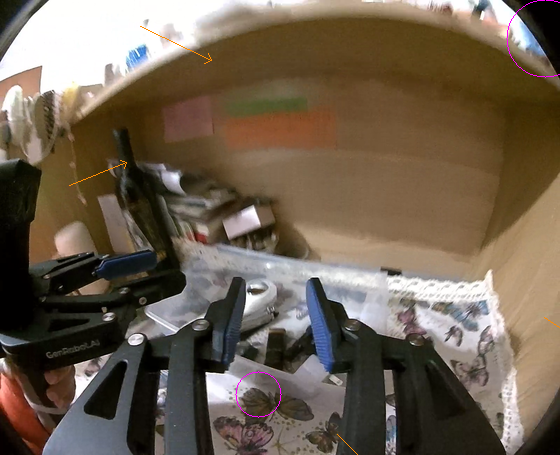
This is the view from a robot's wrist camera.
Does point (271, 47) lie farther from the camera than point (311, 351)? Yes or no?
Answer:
no
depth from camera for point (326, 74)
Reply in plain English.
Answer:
25.7 cm from the camera.
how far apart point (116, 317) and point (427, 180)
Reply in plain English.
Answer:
It comes to 40.1 cm.
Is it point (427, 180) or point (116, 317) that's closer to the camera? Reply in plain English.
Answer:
Point (116, 317).
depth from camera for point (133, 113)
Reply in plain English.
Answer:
I'd estimate 39.2 cm.
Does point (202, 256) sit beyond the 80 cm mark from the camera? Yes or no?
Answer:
no
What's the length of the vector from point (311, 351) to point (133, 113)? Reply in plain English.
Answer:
About 60.9 cm apart.
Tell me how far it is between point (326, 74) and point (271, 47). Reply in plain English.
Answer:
About 15.1 cm apart.
